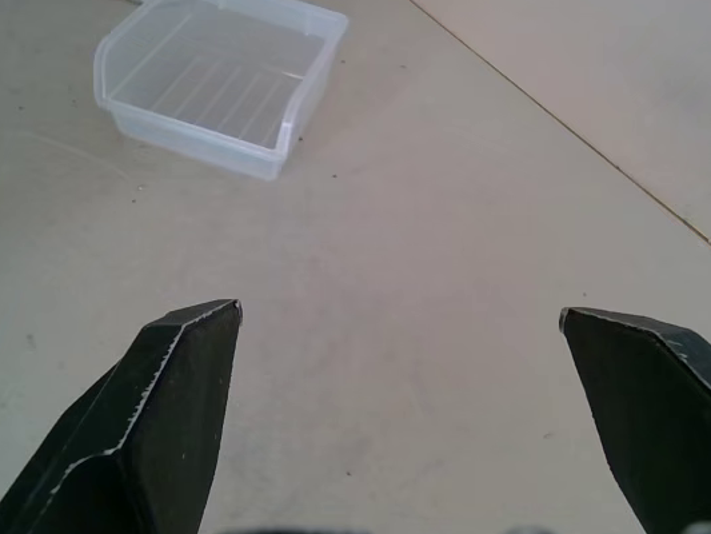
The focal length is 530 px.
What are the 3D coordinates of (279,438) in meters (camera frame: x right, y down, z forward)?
(-0.031, 0.069, 0.213)

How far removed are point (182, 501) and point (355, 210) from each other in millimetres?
229

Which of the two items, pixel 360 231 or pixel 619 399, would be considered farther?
pixel 360 231

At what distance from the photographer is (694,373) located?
0.068 meters

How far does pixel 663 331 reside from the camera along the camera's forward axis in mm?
77

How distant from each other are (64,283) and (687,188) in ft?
1.249

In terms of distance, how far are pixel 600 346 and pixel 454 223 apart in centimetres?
21.0

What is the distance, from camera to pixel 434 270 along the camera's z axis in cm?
27.4

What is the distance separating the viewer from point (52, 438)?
6.0cm

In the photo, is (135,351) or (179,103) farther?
(179,103)

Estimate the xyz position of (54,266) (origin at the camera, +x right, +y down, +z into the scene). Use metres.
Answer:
(-0.138, 0.000, 0.241)

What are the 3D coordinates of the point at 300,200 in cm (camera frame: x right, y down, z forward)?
(-3.0, -3.6, 28.8)

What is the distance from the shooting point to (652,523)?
76 millimetres

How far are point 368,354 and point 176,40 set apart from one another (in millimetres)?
222

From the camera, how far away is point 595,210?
0.324m

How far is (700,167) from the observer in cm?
37.1

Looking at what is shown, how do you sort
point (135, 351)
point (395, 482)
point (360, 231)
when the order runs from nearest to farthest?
point (135, 351) < point (395, 482) < point (360, 231)

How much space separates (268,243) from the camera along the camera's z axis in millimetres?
269

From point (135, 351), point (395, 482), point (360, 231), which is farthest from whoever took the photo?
point (360, 231)

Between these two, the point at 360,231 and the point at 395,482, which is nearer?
the point at 395,482

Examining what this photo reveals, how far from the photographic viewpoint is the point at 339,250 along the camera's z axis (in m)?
0.274

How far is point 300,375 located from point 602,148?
0.271m
